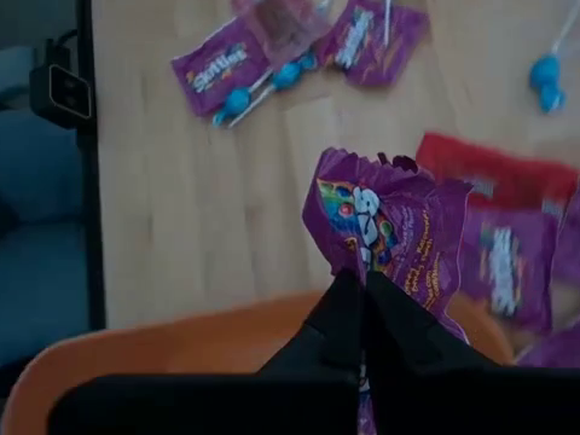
- Depth estimate for the purple candy packet at pixel (388, 236), please.
- 11.6 centimeters
- Depth estimate for the spot at pixel (132, 261), please.
- 37.1 centimeters
- Depth estimate for the spot at pixel (364, 120), please.
- 32.2 centimeters
- Depth estimate for the spot at pixel (125, 25), please.
- 42.7 centimeters
- Depth estimate for the spot at pixel (36, 392), please.
- 23.9 centimeters
- Depth estimate for the spot at pixel (174, 273), please.
- 35.4 centimeters
